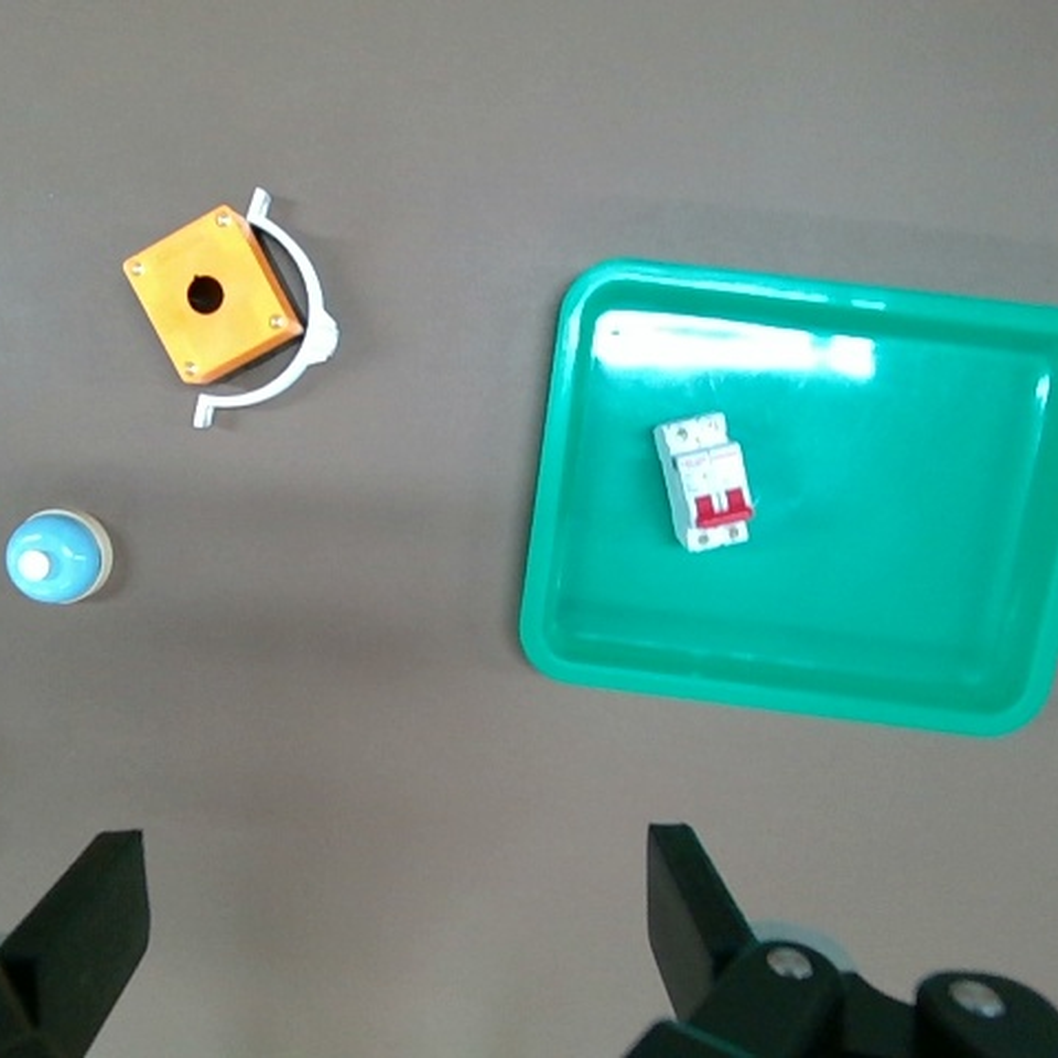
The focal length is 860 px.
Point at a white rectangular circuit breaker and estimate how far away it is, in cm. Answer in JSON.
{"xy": [704, 468], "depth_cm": 47.7}
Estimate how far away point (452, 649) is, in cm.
56.9
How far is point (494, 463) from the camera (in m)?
0.55
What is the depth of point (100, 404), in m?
0.56
